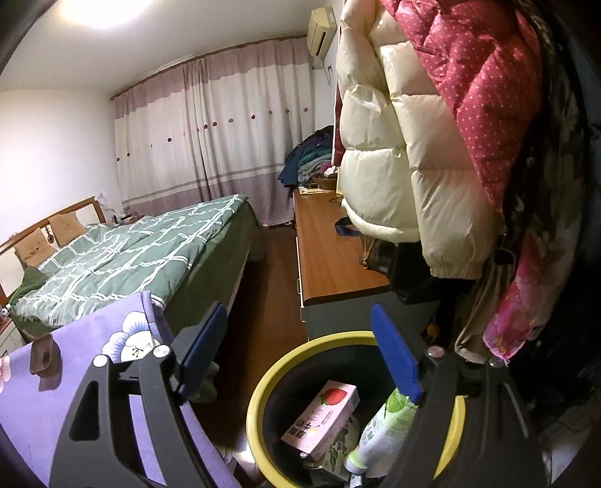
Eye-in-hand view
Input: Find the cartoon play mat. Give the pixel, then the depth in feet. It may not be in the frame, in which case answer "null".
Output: null
Input: Relative to the camera, is the bin at <259, 393> nearer than the point at <301, 131>? Reply YES or NO. It may not be in the frame, in which case answer "null".
Output: YES
